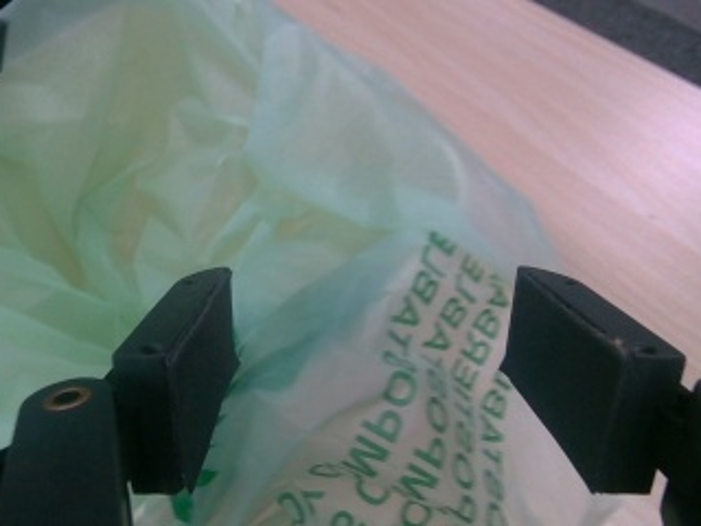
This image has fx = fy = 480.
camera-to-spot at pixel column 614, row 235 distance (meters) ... 0.288
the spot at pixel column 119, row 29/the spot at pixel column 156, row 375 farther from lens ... spot at pixel column 119, row 29
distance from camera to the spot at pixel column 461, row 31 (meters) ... 0.374
